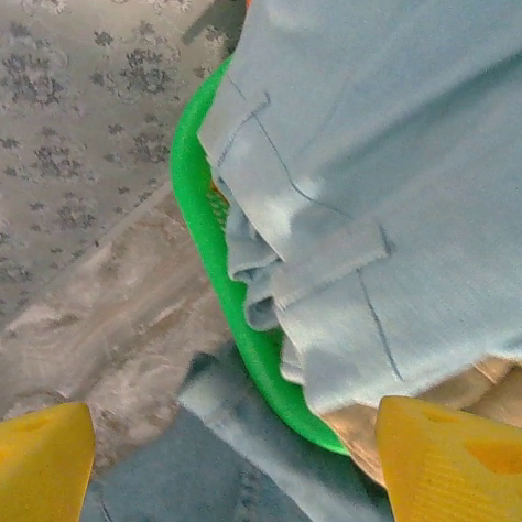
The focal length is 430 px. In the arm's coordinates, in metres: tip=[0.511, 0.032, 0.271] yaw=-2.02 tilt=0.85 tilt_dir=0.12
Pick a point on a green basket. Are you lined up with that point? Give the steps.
Green basket: at (238, 314)
Going straight down, the gripper lands at: (344, 395)
Error right in the image ≈ -0.085 m
Error up in the image ≈ 0.042 m
Image right, in the arm's axes = (cos(yaw), sin(yaw)) = (cos(-2.02), sin(-2.02)) = (-0.434, -0.901)
Image up, in the arm's axes = (-sin(yaw), cos(yaw)) = (0.901, -0.434)
Move = error right × image right + error up × image up = -0.085 × (-0.434, -0.901) + 0.042 × (0.901, -0.434) = (0.075, 0.058) m
Goal = tip + move = (0.511, 0.032) + (0.075, 0.058) = (0.586, 0.090) m
Distance to move = √(0.075² + 0.058²) = 0.095 m
Lined up (within 0.02 m)? 0.095 ≥ 0.02, so no
